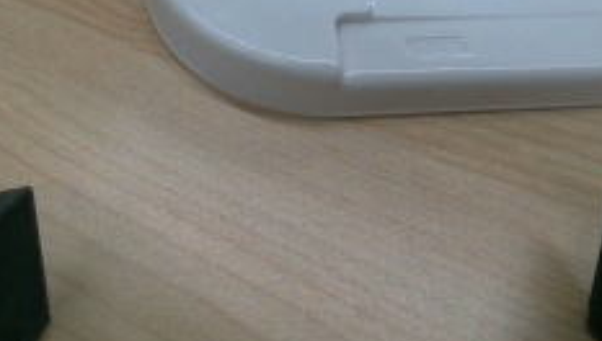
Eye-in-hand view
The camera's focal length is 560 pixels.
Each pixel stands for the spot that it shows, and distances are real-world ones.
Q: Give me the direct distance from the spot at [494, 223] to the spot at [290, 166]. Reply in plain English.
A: Measured point to point, the spot at [494, 223] and the spot at [290, 166] are 1.5 inches apart.
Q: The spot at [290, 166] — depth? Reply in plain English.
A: The camera is separated from the spot at [290, 166] by 4.2 inches.
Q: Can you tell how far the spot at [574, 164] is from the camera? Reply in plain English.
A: The depth of the spot at [574, 164] is 4.4 inches.
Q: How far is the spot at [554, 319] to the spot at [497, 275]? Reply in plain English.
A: Going straight from the spot at [554, 319] to the spot at [497, 275] covers 0.4 inches.
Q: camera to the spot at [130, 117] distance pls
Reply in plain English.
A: Seen from the camera, the spot at [130, 117] lies at a depth of 4.4 inches.
